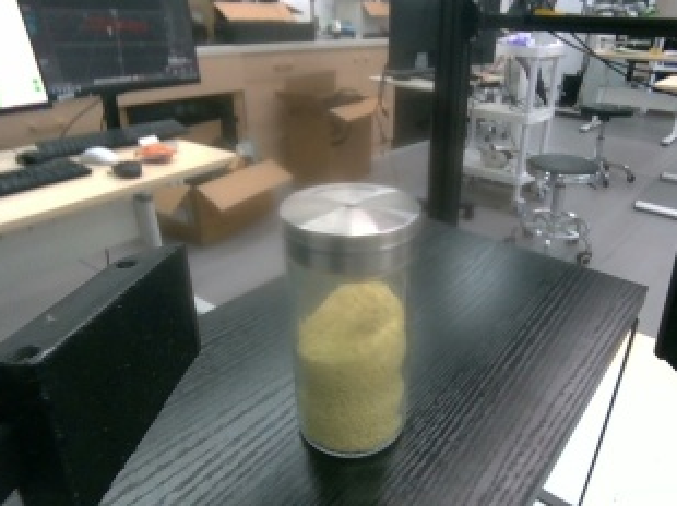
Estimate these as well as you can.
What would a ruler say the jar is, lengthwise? 11 cm
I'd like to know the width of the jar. 4 cm
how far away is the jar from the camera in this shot 15 cm
